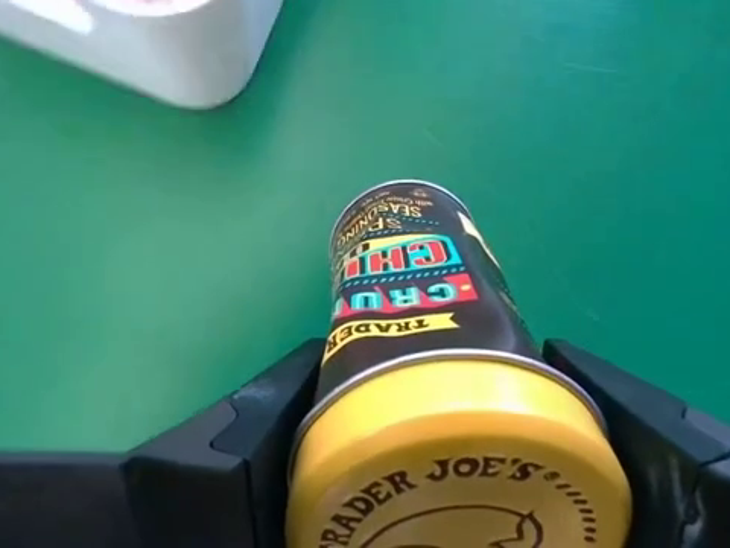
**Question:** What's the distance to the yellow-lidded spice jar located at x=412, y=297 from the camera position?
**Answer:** The camera is separated from the yellow-lidded spice jar located at x=412, y=297 by 8.7 centimeters.

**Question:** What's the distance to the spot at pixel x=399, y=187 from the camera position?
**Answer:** The camera is separated from the spot at pixel x=399, y=187 by 14.6 centimeters.

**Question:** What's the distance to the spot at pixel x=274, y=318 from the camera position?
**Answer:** The camera is separated from the spot at pixel x=274, y=318 by 20.4 centimeters.

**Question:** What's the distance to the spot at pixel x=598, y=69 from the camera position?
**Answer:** The camera is separated from the spot at pixel x=598, y=69 by 23.9 centimeters.

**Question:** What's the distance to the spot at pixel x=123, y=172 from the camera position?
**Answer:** The camera is separated from the spot at pixel x=123, y=172 by 19.9 centimeters.

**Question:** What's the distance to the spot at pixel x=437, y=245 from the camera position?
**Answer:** The camera is separated from the spot at pixel x=437, y=245 by 10.6 centimeters.

